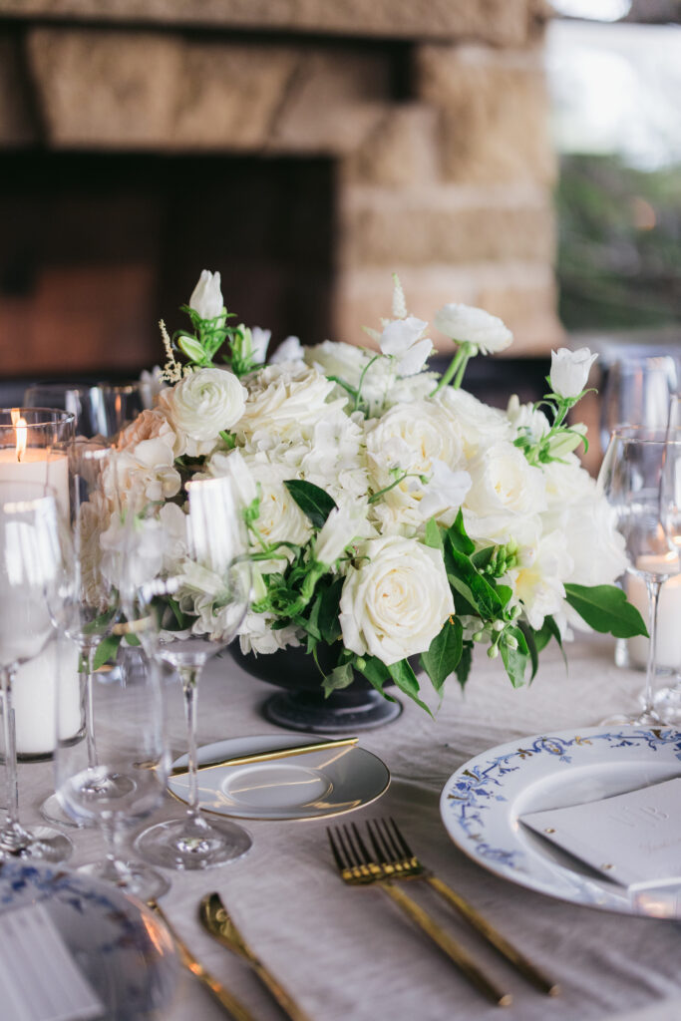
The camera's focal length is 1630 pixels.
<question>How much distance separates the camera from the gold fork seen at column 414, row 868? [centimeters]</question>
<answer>about 95.5 centimeters</answer>
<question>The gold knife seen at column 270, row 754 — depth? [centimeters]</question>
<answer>about 110.3 centimeters</answer>
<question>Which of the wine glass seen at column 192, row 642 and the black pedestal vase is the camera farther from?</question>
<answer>the black pedestal vase</answer>
